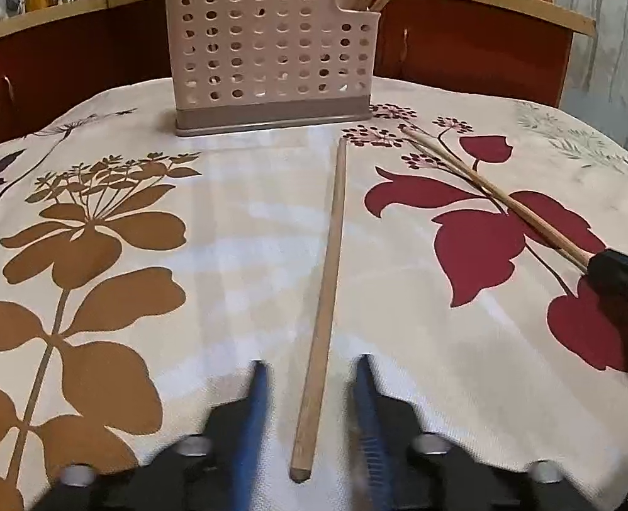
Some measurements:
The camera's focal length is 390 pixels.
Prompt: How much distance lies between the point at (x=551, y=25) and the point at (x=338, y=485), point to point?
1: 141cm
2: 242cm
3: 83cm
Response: 3

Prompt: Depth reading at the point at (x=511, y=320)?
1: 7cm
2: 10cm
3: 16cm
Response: 3

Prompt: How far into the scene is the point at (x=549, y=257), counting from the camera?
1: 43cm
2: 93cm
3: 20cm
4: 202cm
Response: 3

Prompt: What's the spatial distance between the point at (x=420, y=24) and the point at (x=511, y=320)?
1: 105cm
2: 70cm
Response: 2

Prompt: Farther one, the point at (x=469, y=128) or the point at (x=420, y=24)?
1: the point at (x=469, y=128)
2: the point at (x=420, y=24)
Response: 2

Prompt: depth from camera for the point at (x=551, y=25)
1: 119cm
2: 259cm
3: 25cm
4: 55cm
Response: 4

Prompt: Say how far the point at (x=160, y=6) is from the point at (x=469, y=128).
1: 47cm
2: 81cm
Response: 2

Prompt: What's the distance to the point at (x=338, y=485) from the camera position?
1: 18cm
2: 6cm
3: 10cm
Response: 3

